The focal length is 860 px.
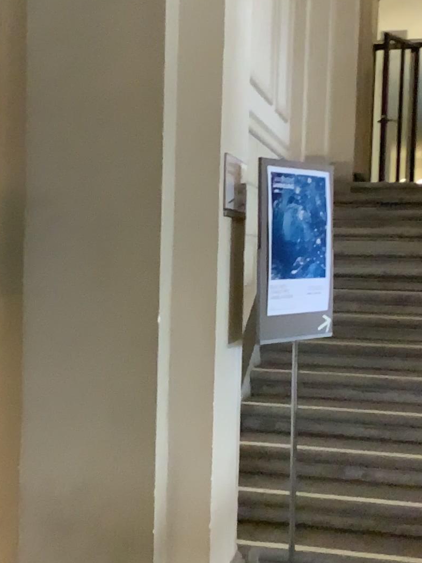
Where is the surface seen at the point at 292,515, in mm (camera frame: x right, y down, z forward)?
(380, 1088, 4002)

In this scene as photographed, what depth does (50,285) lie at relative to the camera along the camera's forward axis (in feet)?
10.4

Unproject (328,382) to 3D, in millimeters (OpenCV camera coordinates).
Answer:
(671, 574, 4891)

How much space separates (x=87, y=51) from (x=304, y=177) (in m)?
1.05

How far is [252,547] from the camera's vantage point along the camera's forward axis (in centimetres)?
389

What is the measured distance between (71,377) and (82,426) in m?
0.18

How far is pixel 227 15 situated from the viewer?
3181 mm

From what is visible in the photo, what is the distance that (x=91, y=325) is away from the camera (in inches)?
124

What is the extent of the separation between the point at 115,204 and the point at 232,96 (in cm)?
60

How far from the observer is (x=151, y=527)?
10.2ft

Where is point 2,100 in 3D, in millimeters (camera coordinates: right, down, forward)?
(-847, -737, 3461)

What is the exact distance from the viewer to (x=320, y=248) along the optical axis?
3.66 meters

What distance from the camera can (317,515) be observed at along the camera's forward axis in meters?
3.99

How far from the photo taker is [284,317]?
3.48 meters

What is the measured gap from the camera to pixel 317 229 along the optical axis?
3.65 meters

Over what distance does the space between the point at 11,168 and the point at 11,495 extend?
1.28 meters
